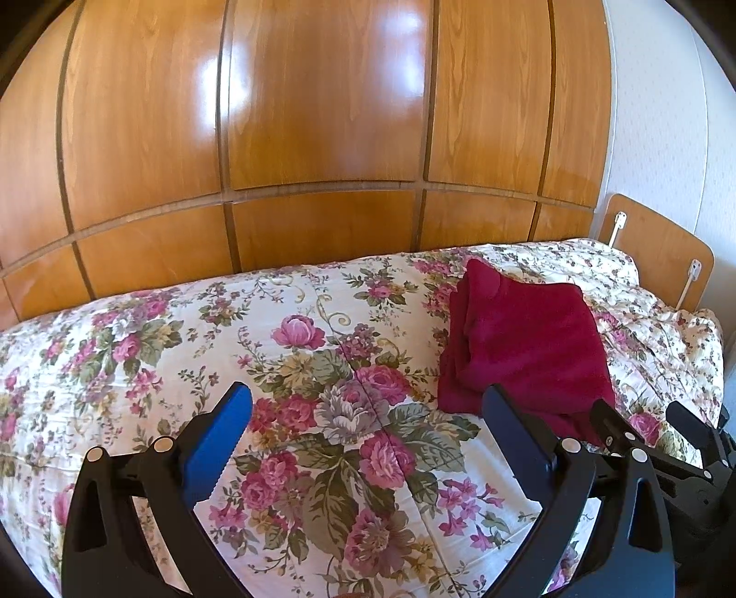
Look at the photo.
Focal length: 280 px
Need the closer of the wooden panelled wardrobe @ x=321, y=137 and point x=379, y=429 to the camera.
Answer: Point x=379, y=429.
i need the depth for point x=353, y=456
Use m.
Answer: 0.209 m.
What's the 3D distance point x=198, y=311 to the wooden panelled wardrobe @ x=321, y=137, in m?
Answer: 0.357 m.
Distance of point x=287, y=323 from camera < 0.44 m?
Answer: Yes.
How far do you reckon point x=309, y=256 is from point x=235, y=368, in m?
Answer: 0.321 m.
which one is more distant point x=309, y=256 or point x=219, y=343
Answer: Point x=309, y=256.
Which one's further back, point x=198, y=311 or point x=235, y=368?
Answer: Point x=198, y=311.
